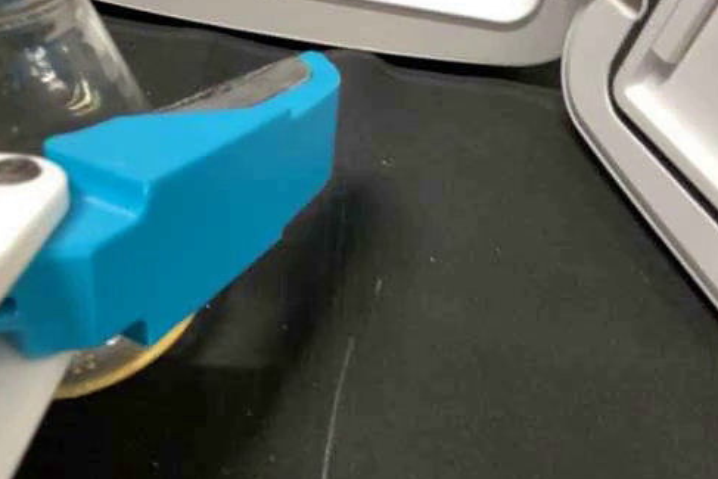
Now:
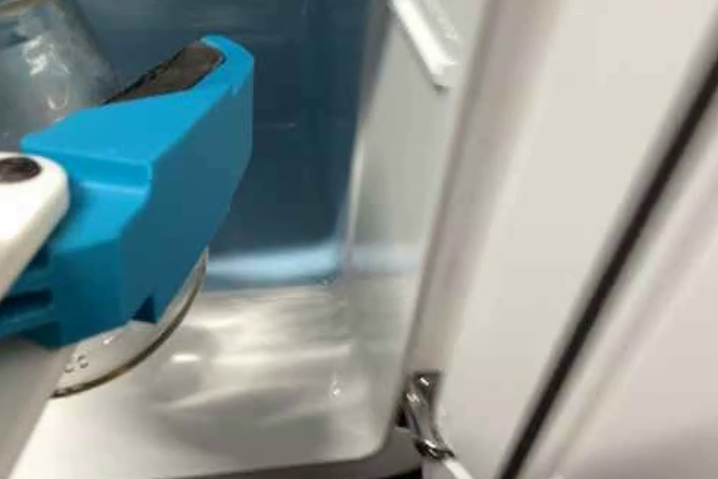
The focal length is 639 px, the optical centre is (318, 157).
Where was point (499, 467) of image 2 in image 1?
out of view
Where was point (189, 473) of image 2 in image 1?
out of view
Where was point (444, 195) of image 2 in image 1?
out of view
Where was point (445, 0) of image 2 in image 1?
out of view
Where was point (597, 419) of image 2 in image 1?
out of view
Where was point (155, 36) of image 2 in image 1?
out of view
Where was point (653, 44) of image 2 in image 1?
out of view
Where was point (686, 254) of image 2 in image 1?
out of view
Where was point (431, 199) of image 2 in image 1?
out of view
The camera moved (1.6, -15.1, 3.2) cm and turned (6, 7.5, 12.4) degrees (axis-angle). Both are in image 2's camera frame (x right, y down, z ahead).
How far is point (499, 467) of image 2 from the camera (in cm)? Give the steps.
Match in image 1: out of view, so can't triangulate
Estimated depth: about 18.9 cm
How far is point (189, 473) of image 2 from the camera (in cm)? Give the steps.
Match in image 1: out of view, so can't triangulate
Estimated depth: about 23.3 cm
